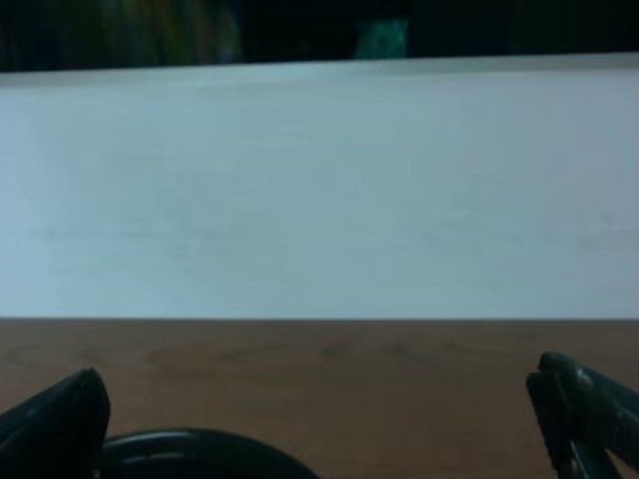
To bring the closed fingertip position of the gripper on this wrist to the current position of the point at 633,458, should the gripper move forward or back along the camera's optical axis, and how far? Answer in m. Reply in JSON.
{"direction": "back", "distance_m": 0.026}

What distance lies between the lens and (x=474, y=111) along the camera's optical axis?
57.9 cm

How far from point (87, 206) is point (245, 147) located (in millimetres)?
251

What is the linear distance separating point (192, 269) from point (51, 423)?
0.589 metres

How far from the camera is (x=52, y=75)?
58.7 cm

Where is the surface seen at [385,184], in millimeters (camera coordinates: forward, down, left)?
(609, -78, -92)

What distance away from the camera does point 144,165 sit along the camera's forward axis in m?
0.597

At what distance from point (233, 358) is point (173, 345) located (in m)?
0.098

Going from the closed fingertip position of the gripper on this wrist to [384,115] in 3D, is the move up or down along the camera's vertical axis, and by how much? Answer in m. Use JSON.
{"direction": "up", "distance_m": 0.201}

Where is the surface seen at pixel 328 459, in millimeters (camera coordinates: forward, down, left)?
(410, 209, -8)

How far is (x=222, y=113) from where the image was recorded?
57.6 cm

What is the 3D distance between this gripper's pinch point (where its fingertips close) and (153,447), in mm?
377

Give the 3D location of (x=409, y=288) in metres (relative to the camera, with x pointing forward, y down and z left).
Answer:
(0.659, 0.073, -0.136)

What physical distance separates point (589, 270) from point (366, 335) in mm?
347

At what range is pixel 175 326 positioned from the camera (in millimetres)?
657

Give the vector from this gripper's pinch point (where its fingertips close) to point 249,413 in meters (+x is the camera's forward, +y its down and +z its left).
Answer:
(0.378, 0.156, 0.074)

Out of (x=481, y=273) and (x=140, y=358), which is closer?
(x=140, y=358)

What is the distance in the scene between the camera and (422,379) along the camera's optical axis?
53.0 centimetres

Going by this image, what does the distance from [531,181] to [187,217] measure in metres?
0.491

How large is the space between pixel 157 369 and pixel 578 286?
24.28 inches

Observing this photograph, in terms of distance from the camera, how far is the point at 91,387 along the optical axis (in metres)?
0.089

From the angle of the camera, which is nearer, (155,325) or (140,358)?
(140,358)

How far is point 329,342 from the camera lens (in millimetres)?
614

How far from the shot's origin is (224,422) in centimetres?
45.6
